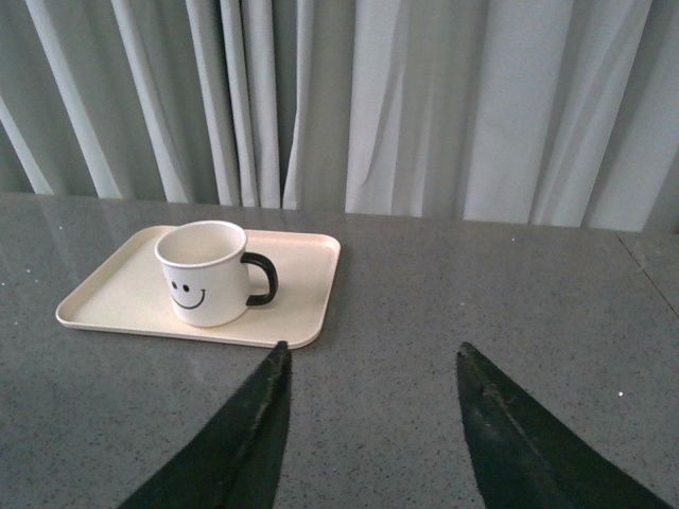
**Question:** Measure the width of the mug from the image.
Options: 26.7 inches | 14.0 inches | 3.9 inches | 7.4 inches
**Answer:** 3.9 inches

